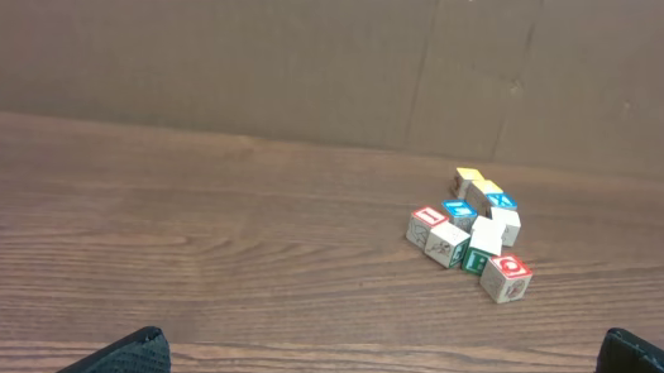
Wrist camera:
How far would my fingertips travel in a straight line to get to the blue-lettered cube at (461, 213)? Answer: Distance is 351 mm.
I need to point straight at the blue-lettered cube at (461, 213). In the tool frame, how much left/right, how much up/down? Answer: The gripper should go 88 mm right and 125 mm down.
